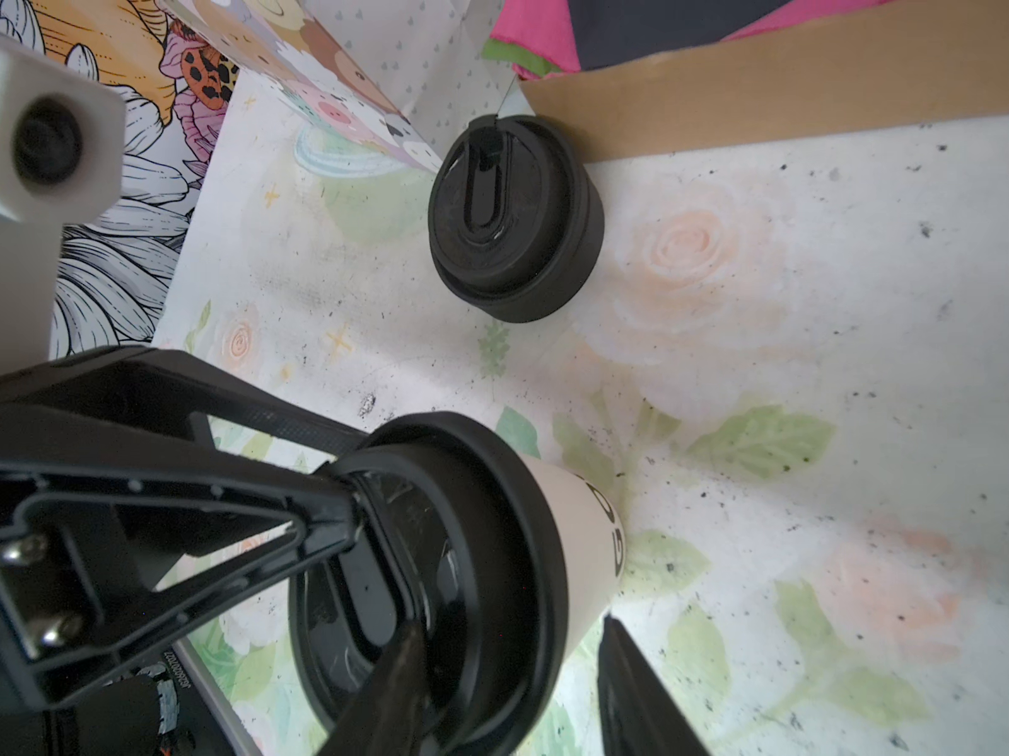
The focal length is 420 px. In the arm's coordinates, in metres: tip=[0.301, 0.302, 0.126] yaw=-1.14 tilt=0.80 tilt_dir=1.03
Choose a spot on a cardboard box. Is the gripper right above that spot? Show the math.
Cardboard box: at (908, 61)
Where the gripper would land: (535, 623)
Offset right in the picture ≈ 0.103 m
Offset up in the picture ≈ 0.162 m
Picture right, in the arm's axes = (cos(yaw), sin(yaw)) = (cos(-1.14), sin(-1.14)) = (0.418, -0.909)
Picture up, in the arm's axes = (-sin(yaw), cos(yaw)) = (0.909, 0.418)
Move = offset right × picture right + offset up × picture up = 0.103 × (0.418, -0.909) + 0.162 × (0.909, 0.418) = (0.190, -0.026) m
Goal = tip + move = (0.301, 0.302) + (0.190, -0.026) = (0.491, 0.276) m
Distance to move = √(0.190² + (-0.026)²) = 0.192 m
Lined up (within 0.02 m)? 0.192 ≥ 0.02, so no
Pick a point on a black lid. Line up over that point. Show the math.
Black lid: at (517, 208)
Where the gripper would land: (535, 623)
Offset right in the picture ≈ -0.037 m
Offset up in the picture ≈ 0.146 m
Picture right, in the arm's axes = (cos(yaw), sin(yaw)) = (cos(-1.14), sin(-1.14)) = (0.418, -0.909)
Picture up, in the arm's axes = (-sin(yaw), cos(yaw)) = (0.909, 0.418)
Move = offset right × picture right + offset up × picture up = -0.037 × (0.418, -0.909) + 0.146 × (0.909, 0.418) = (0.117, 0.095) m
Goal = tip + move = (0.301, 0.302) + (0.117, 0.095) = (0.418, 0.397) m
Distance to move = √(0.117² + 0.095²) = 0.151 m
Lined up already (within 0.02 m)? 0.151 ≥ 0.02, so no
